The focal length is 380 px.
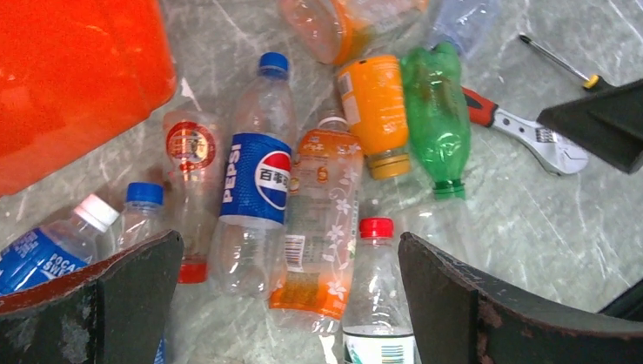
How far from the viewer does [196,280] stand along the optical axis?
1.028 ft

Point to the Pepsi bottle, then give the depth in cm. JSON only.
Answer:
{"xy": [254, 178], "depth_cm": 32.1}

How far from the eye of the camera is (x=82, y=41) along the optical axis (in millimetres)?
232

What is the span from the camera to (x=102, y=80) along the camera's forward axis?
0.910 feet

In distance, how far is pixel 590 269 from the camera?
1.405 feet

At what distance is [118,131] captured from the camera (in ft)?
1.17

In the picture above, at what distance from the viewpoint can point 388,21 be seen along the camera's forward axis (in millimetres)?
394

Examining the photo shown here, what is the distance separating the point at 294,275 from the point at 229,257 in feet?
0.19

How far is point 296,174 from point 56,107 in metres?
0.20

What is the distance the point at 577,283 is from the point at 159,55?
483 millimetres

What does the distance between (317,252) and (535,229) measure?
26.5 centimetres

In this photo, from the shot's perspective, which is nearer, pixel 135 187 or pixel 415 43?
pixel 135 187

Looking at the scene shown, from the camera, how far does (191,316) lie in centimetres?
33.6

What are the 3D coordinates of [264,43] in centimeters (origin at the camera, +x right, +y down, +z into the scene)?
(-6.3, -15.3, 41.6)

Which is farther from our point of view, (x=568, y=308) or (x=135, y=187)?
(x=135, y=187)

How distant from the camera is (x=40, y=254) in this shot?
27.1cm

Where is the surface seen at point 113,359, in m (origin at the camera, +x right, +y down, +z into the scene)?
(-0.054, 0.046, 0.093)

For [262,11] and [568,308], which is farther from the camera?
[262,11]
